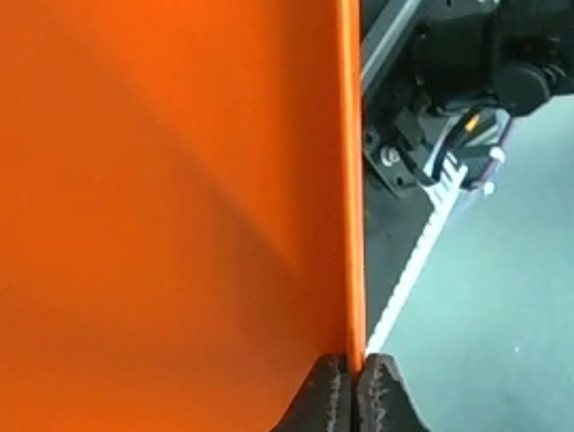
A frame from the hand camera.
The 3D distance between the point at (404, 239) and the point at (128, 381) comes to 443 millimeters.
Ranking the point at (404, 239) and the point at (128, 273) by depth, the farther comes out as the point at (404, 239).
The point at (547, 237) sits 721 millimeters from the camera.
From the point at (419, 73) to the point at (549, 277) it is 257 millimeters.
